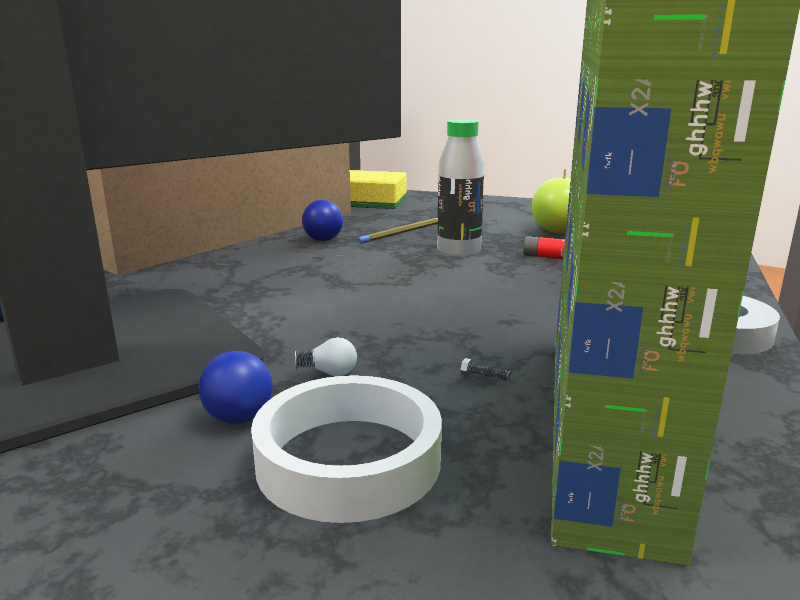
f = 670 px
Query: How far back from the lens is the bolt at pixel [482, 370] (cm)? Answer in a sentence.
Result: From the lens, the bolt at pixel [482, 370] is about 42 centimeters away.
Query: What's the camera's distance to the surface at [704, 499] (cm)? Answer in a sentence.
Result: Measured from the camera, the surface at [704, 499] is 31 centimeters away.
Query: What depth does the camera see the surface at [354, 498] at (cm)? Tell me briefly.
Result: The camera depth at the surface at [354, 498] is 29 centimeters.
